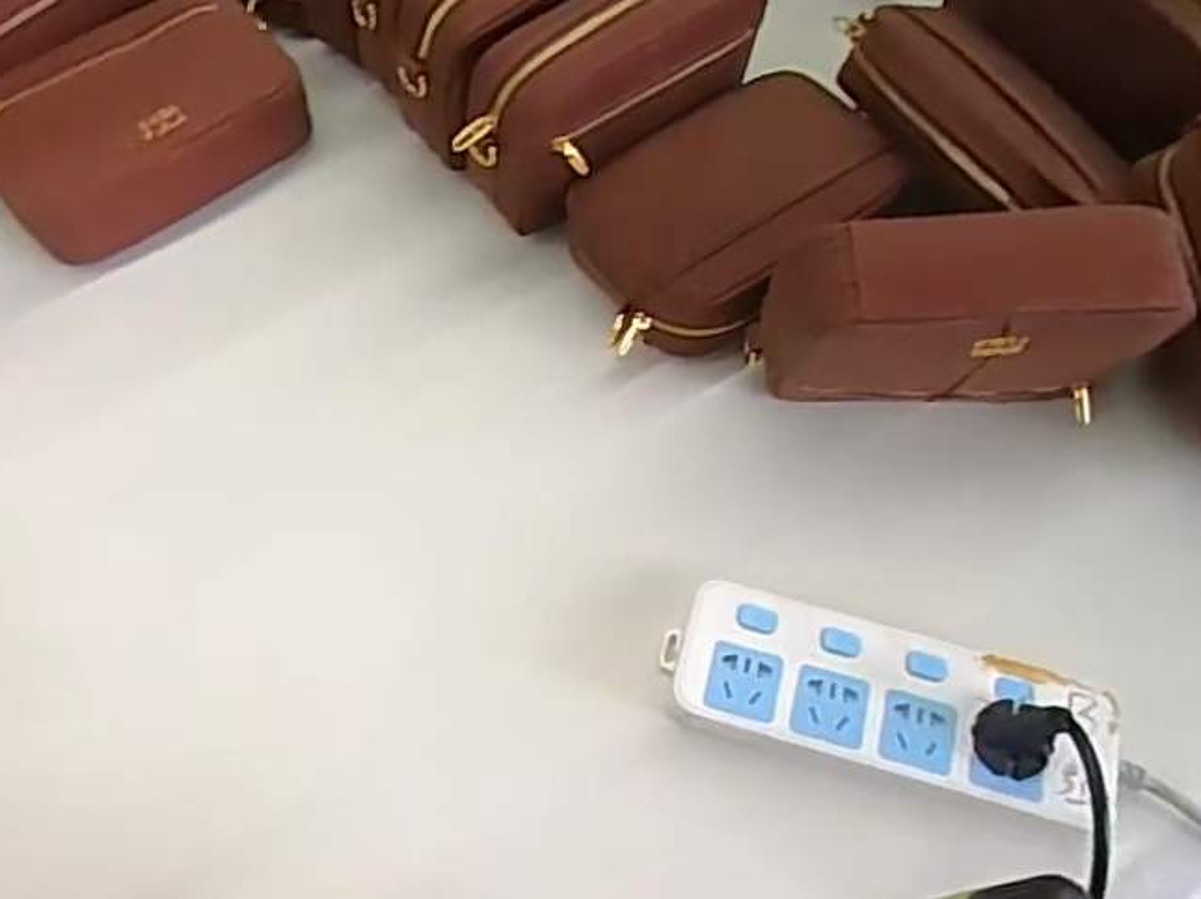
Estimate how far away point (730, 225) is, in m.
0.58
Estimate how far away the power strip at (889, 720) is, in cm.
50.3
